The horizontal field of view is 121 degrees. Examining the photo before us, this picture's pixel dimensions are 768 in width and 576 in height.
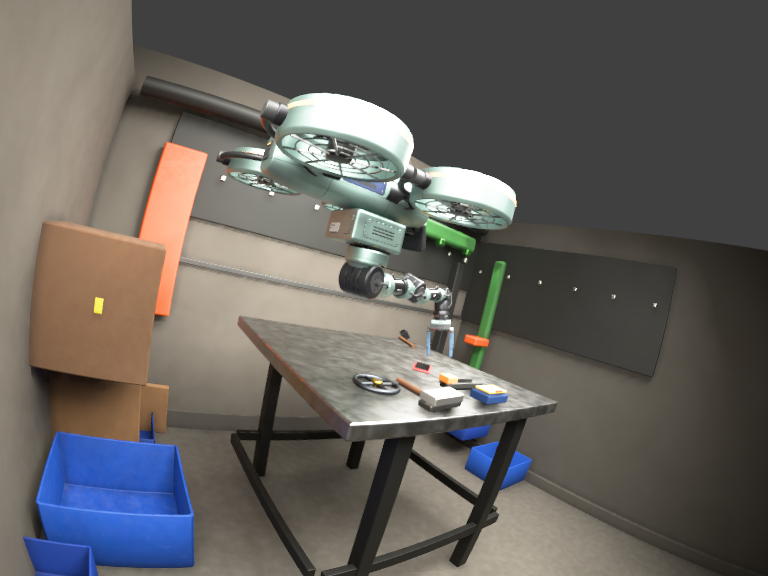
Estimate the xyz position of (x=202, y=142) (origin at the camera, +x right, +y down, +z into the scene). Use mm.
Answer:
(-984, -789, 1688)

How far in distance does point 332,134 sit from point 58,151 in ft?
3.112

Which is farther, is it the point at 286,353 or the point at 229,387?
the point at 229,387

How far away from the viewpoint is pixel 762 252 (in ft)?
4.190

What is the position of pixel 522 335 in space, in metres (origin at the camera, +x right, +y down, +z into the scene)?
(1.043, 0.358, 2.580)

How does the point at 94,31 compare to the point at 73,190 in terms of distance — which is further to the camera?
the point at 73,190

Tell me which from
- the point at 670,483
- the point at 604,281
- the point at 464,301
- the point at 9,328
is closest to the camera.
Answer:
the point at 9,328

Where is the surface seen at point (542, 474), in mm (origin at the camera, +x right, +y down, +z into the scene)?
(1141, 1342, 2201)

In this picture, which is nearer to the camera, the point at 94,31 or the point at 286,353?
the point at 94,31

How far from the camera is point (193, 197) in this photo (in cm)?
168.3

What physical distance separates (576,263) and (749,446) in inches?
68.14

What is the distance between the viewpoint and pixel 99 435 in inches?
45.62

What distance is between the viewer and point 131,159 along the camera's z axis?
149.6 cm

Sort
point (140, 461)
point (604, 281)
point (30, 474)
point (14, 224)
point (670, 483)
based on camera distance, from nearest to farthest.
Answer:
1. point (14, 224)
2. point (30, 474)
3. point (140, 461)
4. point (670, 483)
5. point (604, 281)

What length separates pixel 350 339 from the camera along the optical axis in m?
1.748

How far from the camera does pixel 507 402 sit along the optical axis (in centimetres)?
122.1

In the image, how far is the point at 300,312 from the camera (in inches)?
88.01

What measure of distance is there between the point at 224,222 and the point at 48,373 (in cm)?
121.0

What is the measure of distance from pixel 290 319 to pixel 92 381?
4.124 ft

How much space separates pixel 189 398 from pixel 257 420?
48.1 cm

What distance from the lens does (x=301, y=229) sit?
212.5cm

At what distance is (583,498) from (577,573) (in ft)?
2.546

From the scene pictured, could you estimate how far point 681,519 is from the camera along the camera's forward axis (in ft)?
4.375
